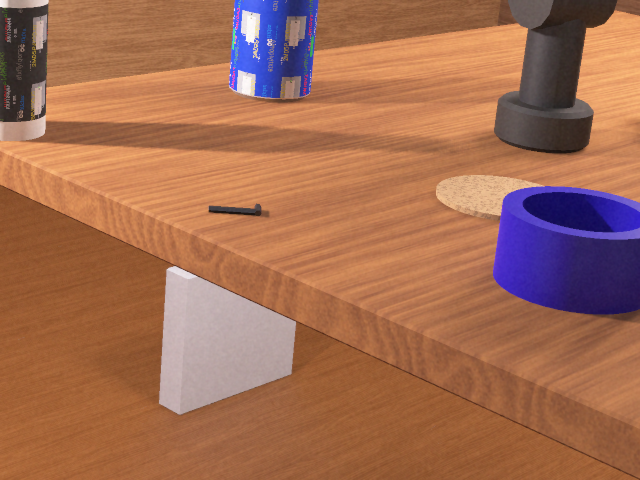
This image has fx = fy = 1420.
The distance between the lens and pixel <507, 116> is 1191 mm.
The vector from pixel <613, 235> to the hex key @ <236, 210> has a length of 261 mm.
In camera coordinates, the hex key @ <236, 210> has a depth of 964 mm.
